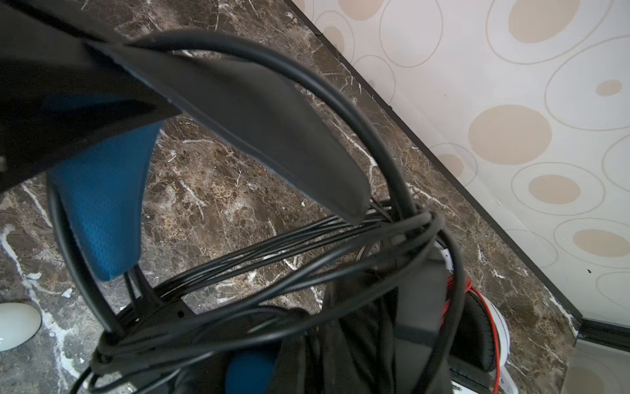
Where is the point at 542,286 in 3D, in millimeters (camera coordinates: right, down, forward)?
(439, 167, 425)

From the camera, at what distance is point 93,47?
67mm

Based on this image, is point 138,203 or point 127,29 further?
point 127,29

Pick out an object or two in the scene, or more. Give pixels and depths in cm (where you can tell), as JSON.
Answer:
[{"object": "white-and-black headphones", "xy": [497, 327], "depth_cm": 27.2}, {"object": "black headphones", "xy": [255, 130]}, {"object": "thin black cable", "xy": [272, 245]}]

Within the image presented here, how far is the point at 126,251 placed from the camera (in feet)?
0.387

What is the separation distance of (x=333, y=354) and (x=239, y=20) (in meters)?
0.485

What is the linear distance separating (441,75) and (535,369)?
0.499 meters

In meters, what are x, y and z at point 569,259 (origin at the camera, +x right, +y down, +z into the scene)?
(0.470, 0.113, 0.406)

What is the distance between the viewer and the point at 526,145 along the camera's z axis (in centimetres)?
34.2

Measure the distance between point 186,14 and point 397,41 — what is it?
357 millimetres

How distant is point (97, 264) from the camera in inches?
4.32

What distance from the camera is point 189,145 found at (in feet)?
1.061

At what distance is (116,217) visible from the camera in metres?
0.110

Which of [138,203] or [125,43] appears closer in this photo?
[125,43]

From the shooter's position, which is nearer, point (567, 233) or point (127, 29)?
point (127, 29)

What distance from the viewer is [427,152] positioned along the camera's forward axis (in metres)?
0.440

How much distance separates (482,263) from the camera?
40.3cm

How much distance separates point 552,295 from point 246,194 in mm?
599
